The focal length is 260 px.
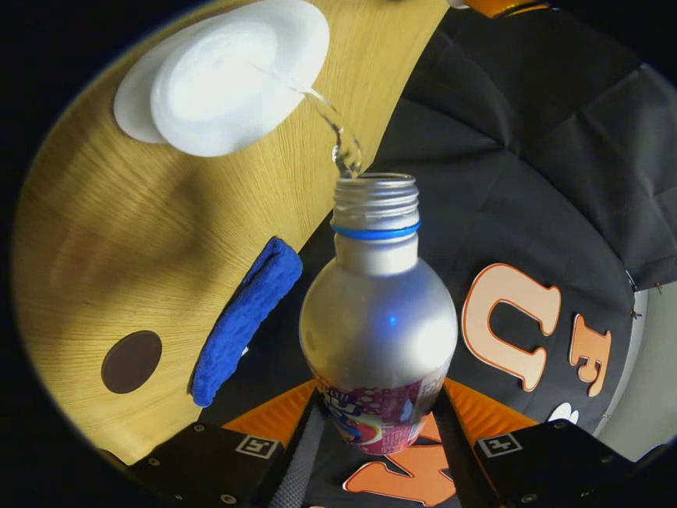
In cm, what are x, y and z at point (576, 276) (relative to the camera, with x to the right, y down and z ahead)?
(74.9, 6.7, 52.7)

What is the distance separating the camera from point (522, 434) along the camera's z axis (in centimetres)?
5.0

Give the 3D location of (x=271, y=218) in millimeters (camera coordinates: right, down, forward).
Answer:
(-101, -60, 361)

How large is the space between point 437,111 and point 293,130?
2.109 feet

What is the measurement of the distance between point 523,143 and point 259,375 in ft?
3.285

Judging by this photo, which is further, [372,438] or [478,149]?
[478,149]

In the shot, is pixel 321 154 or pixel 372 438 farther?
pixel 321 154

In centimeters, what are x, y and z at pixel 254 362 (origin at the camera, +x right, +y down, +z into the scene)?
(-17.4, 23.6, 43.5)

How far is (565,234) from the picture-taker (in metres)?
0.561

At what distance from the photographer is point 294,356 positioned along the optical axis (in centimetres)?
44.0

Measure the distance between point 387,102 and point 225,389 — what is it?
0.751 m

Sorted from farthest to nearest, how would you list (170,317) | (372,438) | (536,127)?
(536,127), (170,317), (372,438)

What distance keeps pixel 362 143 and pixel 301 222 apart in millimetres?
227

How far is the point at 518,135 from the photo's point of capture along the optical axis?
1.800ft

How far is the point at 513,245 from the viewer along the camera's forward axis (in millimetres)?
551

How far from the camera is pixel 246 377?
421 millimetres

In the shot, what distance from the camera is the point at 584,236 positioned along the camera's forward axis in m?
0.562

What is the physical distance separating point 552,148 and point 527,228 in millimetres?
326

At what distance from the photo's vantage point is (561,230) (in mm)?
564

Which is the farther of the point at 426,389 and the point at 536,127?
the point at 536,127

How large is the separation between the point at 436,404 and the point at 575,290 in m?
0.789

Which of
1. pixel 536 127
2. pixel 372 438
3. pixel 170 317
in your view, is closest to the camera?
pixel 372 438

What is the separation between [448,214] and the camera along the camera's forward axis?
1.904ft
